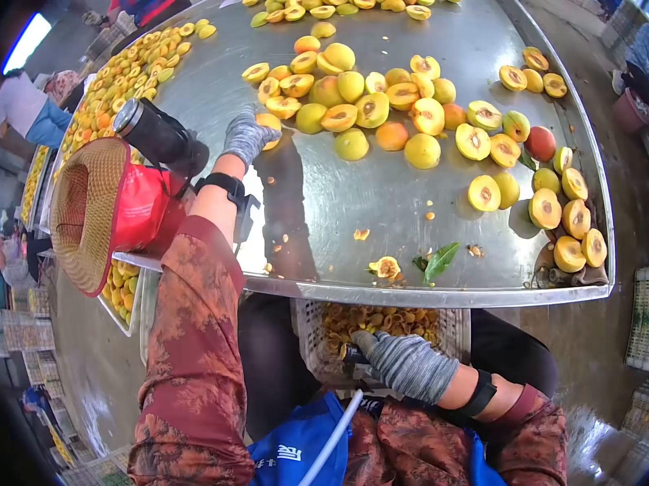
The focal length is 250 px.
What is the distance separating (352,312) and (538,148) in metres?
0.572

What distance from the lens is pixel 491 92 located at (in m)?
0.341

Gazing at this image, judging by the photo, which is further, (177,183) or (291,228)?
(177,183)

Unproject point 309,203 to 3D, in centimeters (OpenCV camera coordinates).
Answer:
(-2.3, -6.2, 38.5)

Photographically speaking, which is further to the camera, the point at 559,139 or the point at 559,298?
the point at 559,139

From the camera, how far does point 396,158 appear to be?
37.1cm

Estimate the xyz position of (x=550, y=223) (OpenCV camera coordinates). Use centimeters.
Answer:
(34.5, -2.6, 26.6)

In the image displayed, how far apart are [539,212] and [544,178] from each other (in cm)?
8.2

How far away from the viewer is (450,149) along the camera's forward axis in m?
0.353

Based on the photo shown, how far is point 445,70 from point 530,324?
77.4cm

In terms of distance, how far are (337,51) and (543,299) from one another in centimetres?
55.3

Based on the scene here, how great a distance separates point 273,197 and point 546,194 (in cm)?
45.0

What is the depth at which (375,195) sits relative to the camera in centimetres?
37.1

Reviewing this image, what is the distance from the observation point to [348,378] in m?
0.457

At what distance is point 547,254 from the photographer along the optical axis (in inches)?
11.46

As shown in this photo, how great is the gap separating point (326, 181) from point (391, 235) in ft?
0.434

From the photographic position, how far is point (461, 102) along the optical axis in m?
0.347

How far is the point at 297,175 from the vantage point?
1.301 feet

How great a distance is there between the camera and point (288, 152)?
0.407 meters

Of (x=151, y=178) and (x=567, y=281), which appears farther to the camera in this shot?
(x=151, y=178)

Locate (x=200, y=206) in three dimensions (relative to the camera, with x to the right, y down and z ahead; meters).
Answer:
(-0.146, -0.041, 0.265)
